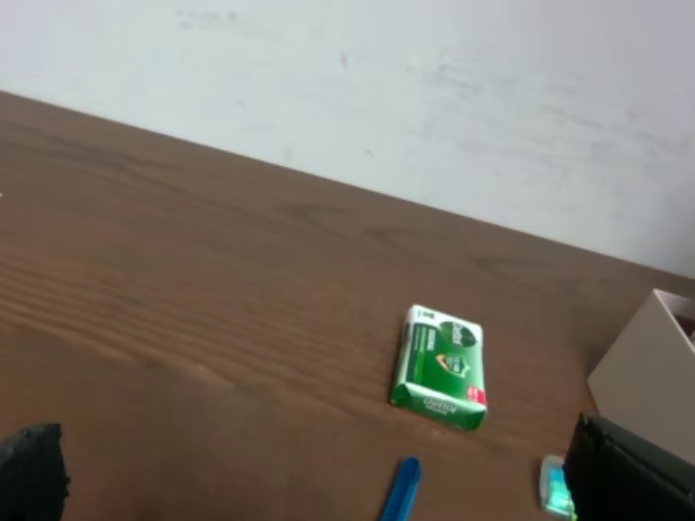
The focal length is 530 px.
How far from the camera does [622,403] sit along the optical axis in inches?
14.69

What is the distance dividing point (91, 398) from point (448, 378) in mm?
215

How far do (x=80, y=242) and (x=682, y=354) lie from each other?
417 millimetres

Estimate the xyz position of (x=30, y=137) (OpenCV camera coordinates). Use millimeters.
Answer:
(-324, -126, 511)

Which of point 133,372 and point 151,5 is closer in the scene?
point 133,372

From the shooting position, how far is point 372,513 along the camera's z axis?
0.276 meters

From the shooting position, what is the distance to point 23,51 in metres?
0.559

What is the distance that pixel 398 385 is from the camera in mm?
334

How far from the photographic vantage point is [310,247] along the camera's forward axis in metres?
0.483

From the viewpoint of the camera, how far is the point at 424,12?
52.6 centimetres

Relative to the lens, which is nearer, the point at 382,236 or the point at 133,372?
the point at 133,372

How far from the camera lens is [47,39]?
55.2 cm

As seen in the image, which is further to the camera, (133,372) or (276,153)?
(276,153)

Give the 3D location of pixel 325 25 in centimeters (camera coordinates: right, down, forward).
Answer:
(-2.3, -24.0, 53.5)

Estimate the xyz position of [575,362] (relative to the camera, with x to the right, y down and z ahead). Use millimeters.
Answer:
(186, 84, 447)

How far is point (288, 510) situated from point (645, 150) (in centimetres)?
53.5

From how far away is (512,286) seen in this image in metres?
0.527

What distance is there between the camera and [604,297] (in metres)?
0.562

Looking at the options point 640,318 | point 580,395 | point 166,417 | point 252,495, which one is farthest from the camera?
point 580,395

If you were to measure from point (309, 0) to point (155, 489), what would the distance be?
0.465 meters

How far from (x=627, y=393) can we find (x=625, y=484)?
0.337 meters

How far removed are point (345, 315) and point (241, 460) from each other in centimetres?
15.7

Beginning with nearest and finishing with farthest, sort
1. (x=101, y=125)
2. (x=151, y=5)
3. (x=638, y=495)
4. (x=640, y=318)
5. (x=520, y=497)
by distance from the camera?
(x=638, y=495) < (x=520, y=497) < (x=640, y=318) < (x=151, y=5) < (x=101, y=125)
